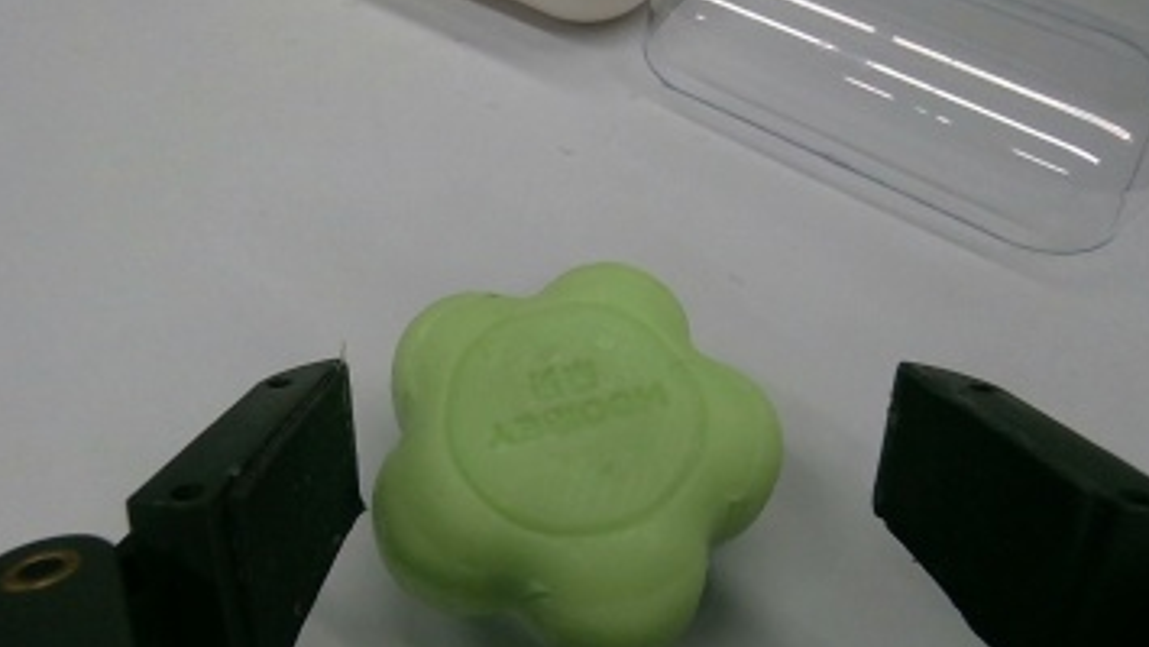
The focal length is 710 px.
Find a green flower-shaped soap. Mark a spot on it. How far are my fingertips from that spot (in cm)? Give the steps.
Where the fingertips would meet: pixel (611, 415), depth: about 11.2 cm
Green flower-shaped soap: pixel (577, 473), depth: about 10.3 cm
Forward = object depth - fingertip depth = 10.3 - 11.2 = -0.9 cm
Right of the fingertips: about -0.6 cm
Down from the fingertips: about 0.8 cm
Total distance = sqrt(forward^2 + right^2 + down^2) = sqrt((-0.9)^2 + (-0.6)^2 + 0.8^2) = 1.3 cm
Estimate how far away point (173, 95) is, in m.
0.187
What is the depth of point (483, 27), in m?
0.202
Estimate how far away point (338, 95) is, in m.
0.187
